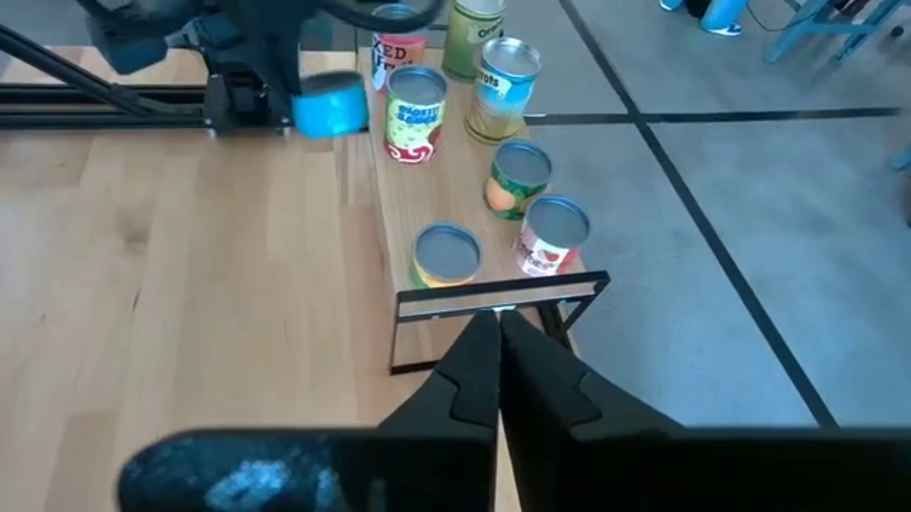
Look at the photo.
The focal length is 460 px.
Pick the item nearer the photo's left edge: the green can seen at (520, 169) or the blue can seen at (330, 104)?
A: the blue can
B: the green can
A
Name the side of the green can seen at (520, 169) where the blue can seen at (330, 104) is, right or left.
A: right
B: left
B
